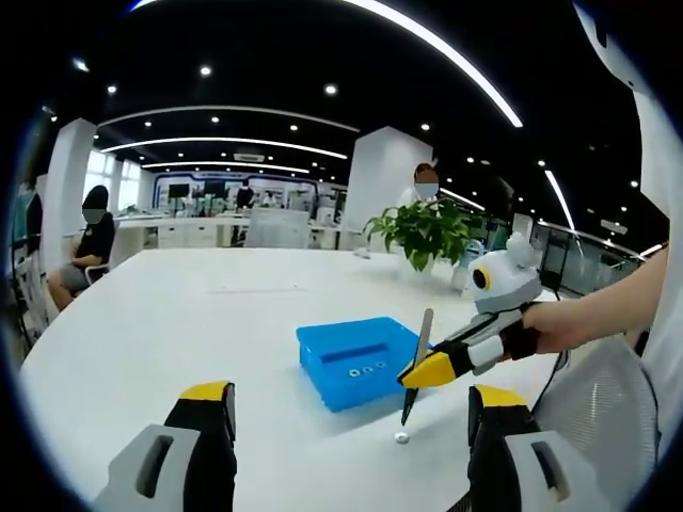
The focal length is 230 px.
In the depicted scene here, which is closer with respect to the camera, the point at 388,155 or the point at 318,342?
the point at 318,342

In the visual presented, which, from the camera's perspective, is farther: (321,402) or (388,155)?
(388,155)

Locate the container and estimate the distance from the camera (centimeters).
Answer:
(363, 397), 24.2 centimeters

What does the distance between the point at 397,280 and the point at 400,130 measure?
3.19 meters

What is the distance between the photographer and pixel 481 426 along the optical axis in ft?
0.21

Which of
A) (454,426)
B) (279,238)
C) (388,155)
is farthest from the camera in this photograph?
(388,155)

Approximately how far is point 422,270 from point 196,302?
690 mm

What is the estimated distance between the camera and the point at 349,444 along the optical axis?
0.615 ft

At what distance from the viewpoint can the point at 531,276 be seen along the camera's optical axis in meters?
0.18

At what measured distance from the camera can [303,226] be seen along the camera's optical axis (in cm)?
165.4

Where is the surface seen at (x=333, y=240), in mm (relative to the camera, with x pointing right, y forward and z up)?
(-331, 3626, 602)

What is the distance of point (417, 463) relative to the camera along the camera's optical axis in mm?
165

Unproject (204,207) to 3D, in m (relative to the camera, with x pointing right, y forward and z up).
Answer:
(-3.423, 4.156, 1.608)

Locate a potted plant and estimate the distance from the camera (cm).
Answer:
(427, 229), 70.9 cm

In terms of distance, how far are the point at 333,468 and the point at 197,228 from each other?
266.1cm

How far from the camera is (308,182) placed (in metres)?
4.65

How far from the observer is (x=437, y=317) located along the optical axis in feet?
1.82

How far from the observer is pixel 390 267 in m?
1.06

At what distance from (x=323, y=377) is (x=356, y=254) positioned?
104.0 cm
